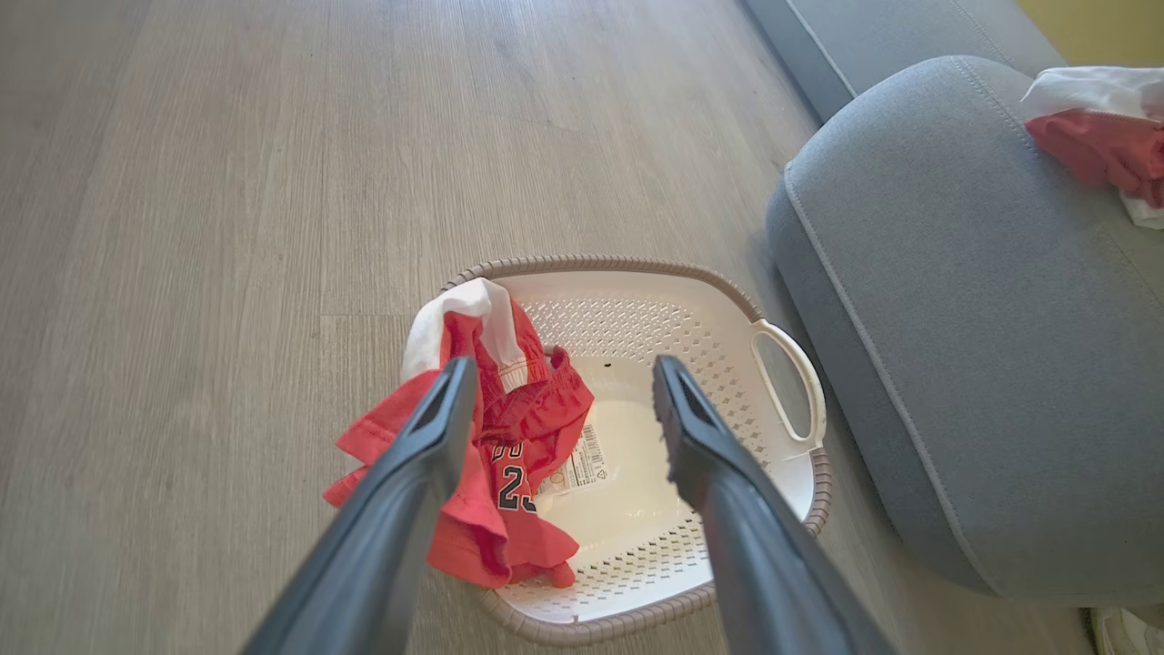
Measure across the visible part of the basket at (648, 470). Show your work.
Actual span ≈ 24.0 cm
Endpoints: (624, 257), (666, 621)
Span in the image = √((666 − 624)² + (621 − 257)²) = 366 px
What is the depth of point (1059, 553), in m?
0.360
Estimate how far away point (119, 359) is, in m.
0.321
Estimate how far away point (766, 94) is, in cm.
100.2
